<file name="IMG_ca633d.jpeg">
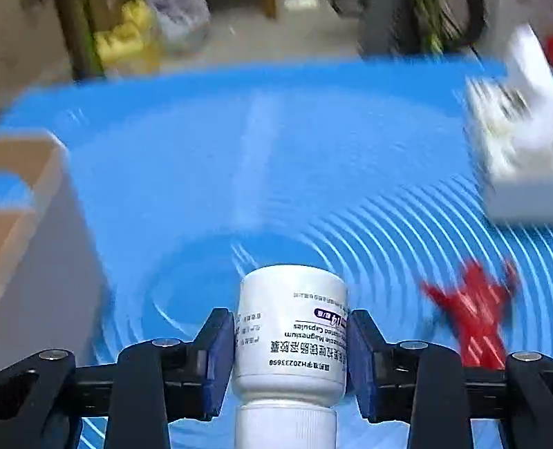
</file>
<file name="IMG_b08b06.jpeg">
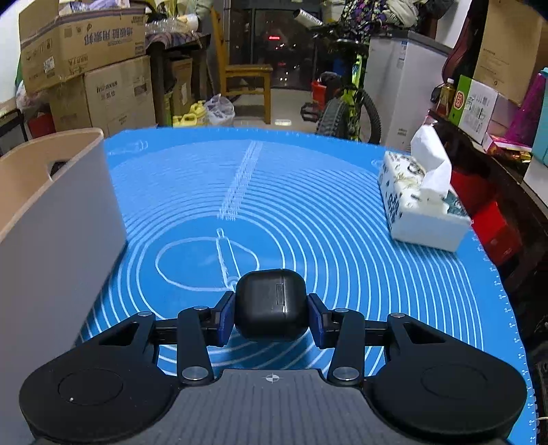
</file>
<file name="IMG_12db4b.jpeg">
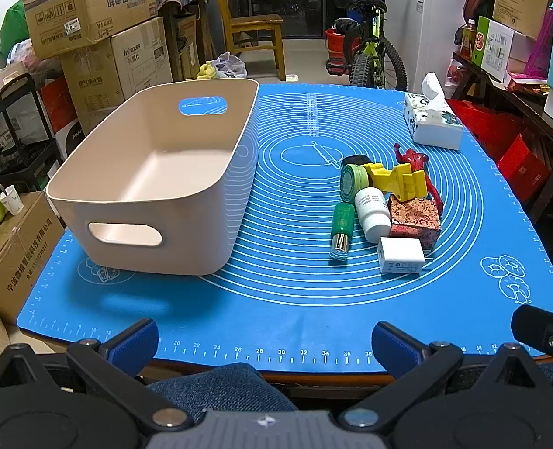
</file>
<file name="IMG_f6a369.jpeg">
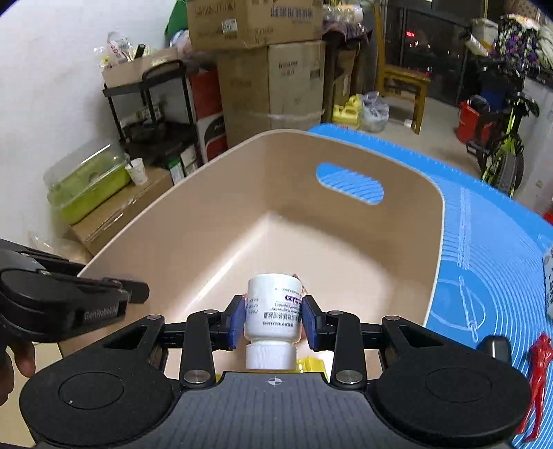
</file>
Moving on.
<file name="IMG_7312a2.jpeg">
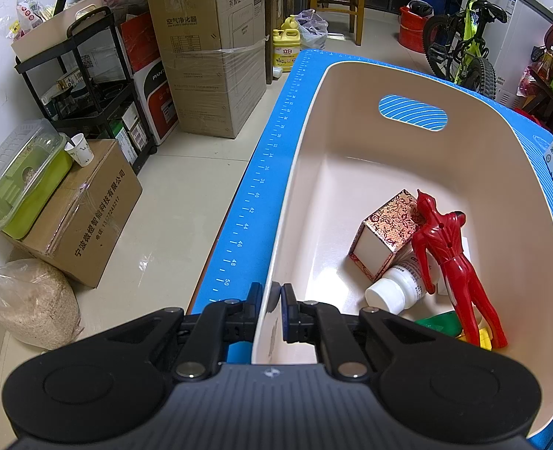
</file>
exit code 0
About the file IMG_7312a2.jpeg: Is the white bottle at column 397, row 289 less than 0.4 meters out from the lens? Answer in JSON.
{"value": true}

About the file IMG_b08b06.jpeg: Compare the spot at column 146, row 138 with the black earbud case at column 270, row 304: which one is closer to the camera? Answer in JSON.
{"value": "black earbud case at column 270, row 304"}

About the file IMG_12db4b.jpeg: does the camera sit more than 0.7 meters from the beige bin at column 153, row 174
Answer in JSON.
{"value": false}

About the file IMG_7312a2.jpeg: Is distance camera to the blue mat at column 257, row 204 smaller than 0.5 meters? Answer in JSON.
{"value": true}

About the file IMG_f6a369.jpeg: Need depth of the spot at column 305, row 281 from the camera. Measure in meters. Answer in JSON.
{"value_m": 0.285}

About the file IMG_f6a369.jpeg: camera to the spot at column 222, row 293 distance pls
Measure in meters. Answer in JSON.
{"value_m": 0.272}

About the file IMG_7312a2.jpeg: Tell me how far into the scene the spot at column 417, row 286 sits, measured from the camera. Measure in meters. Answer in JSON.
{"value_m": 0.191}

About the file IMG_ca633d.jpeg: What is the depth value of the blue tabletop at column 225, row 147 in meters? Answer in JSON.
{"value_m": 0.488}

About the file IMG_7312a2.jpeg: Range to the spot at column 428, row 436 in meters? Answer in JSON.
{"value_m": 0.034}

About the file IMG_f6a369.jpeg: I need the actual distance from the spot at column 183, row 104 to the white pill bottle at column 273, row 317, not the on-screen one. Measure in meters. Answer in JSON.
{"value_m": 1.011}

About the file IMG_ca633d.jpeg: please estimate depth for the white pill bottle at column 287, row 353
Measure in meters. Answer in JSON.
{"value_m": 0.119}

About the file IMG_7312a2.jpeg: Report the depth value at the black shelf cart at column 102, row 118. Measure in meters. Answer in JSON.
{"value_m": 0.661}

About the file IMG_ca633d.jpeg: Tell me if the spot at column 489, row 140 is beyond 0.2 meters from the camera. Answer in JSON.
{"value": true}

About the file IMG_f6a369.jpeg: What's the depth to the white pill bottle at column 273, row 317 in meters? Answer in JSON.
{"value_m": 0.120}

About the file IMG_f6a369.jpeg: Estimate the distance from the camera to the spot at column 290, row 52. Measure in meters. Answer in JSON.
{"value_m": 0.723}

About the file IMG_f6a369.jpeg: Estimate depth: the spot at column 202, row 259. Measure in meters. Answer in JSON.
{"value_m": 0.267}

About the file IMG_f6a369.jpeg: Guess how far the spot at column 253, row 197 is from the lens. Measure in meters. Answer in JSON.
{"value_m": 0.304}

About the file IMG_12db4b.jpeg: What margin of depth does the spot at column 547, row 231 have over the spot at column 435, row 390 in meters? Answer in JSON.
{"value_m": 0.712}

